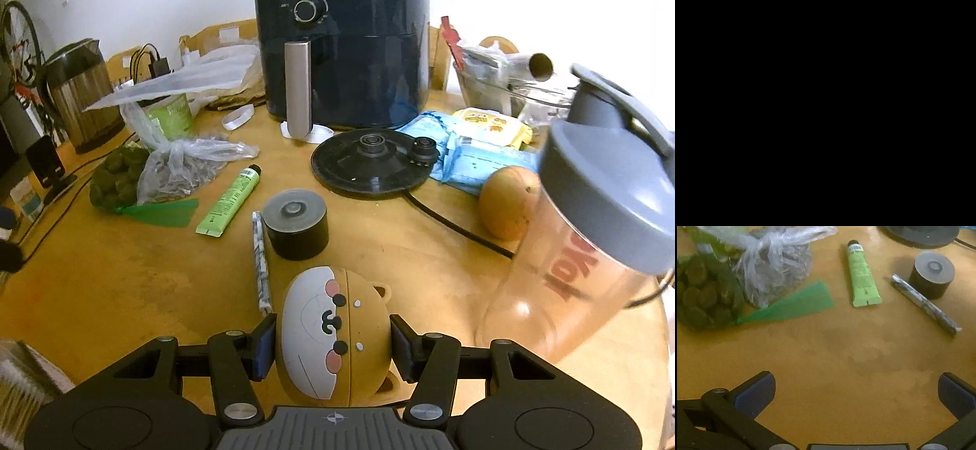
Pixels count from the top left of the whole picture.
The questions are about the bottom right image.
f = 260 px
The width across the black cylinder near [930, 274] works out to 5.1 centimeters.
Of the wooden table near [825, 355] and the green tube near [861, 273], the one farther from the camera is the green tube.
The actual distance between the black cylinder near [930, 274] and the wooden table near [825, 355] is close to 15.8 centimeters.
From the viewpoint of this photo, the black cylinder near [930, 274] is 30.8 centimeters away.
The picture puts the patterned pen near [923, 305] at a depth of 31.5 centimeters.
